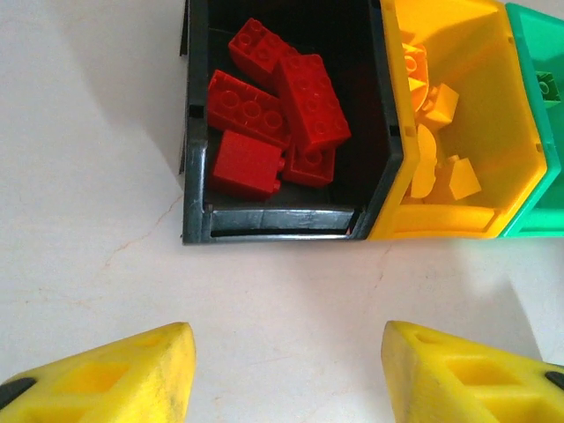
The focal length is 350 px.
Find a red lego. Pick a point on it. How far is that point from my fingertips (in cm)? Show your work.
Where the fingertips would meet: pixel (288, 339), depth: about 9.4 cm
Red lego: pixel (318, 122), depth: about 21.9 cm
Forward = object depth - fingertip depth = 21.9 - 9.4 = 12.5 cm
Right of the fingertips: about 2.1 cm
Down from the fingertips: about -9.1 cm
Total distance = sqrt(forward^2 + right^2 + down^2) = sqrt(12.5^2 + 2.1^2 + (-9.1)^2) = 15.6 cm
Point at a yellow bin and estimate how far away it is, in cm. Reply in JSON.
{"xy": [464, 34], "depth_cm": 28.3}
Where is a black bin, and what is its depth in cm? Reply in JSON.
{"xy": [339, 30], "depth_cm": 25.2}
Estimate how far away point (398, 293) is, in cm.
26.8
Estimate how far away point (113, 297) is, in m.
0.203
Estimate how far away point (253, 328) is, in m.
0.226
